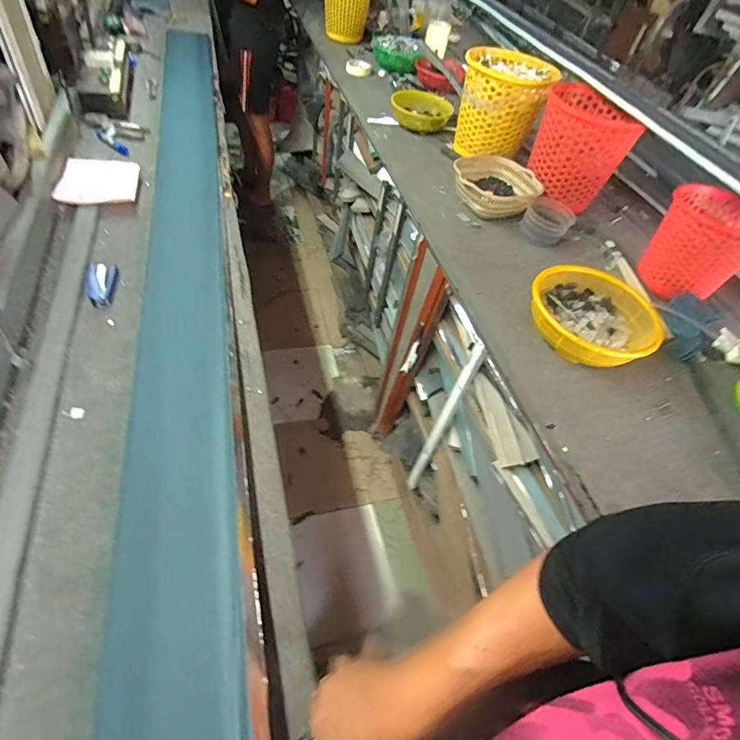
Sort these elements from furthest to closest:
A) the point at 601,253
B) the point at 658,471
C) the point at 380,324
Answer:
the point at 380,324, the point at 601,253, the point at 658,471

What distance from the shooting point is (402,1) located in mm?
1902

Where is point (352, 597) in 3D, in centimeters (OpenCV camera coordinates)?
(-6.1, 77.1, 152.1)

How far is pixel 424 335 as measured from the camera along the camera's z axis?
1220 millimetres

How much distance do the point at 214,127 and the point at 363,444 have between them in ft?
4.096

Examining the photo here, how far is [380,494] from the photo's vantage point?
1.687 metres

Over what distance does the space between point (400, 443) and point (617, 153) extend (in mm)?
1019

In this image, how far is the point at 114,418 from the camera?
71.7cm

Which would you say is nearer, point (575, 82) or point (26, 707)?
point (26, 707)

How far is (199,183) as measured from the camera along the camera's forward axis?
44.69 inches

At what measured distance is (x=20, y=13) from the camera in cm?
99.0

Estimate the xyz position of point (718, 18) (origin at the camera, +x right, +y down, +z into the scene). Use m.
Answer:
(1.487, -1.502, 1.873)

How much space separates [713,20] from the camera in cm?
190.4

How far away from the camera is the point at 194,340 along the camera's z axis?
82.0cm

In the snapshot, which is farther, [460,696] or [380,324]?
[380,324]

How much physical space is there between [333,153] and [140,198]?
106.2 centimetres

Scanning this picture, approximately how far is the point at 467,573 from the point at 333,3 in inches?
79.47

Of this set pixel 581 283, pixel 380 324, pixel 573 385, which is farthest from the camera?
pixel 380 324

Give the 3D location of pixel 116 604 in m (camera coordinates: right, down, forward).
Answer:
(-0.314, 0.290, 0.551)

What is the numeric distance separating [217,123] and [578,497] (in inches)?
57.61

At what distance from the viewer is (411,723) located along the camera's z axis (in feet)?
1.282

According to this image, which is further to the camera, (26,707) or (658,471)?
(658,471)

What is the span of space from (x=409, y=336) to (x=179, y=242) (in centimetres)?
66.3
